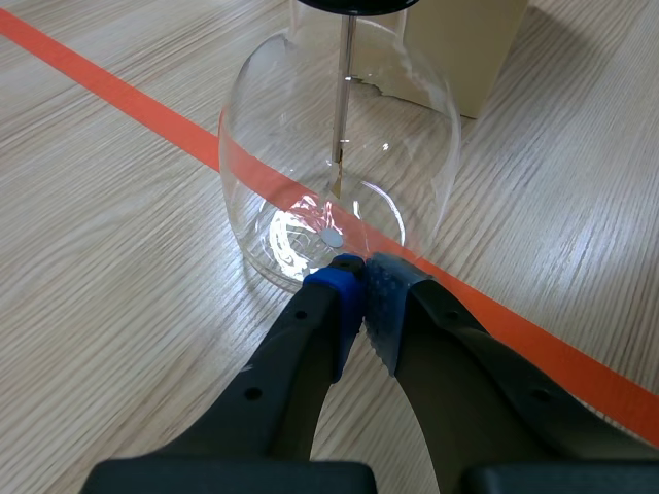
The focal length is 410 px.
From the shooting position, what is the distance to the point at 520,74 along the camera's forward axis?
0.284m

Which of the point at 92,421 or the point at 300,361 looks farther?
the point at 92,421

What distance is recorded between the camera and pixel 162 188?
0.218 m

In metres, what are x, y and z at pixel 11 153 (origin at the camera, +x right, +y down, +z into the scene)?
(-0.184, -0.059, 0.230)

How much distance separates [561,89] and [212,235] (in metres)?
0.253

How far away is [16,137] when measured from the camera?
0.237 meters

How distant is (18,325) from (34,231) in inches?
2.05

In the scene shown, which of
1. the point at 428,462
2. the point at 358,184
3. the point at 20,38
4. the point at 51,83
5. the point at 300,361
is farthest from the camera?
the point at 20,38

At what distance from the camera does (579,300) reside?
0.189 meters

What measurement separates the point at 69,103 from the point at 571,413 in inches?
12.07

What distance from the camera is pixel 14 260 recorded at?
192mm

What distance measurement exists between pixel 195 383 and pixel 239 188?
4.00 inches

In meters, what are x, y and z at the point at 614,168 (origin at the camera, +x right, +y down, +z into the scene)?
(0.166, -0.052, 0.236)

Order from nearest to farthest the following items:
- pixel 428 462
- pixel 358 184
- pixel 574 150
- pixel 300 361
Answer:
pixel 300 361, pixel 428 462, pixel 358 184, pixel 574 150

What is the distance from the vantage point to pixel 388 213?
20.9cm

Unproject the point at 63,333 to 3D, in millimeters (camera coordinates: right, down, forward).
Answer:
(-117, 34, 173)

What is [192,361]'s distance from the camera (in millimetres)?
169

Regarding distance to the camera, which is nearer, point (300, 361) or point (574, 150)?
point (300, 361)

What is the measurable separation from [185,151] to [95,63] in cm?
11.8

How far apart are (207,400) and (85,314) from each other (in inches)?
2.77

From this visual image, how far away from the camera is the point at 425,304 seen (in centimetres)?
9.4

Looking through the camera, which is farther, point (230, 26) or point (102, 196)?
point (230, 26)

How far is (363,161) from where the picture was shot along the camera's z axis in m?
0.230
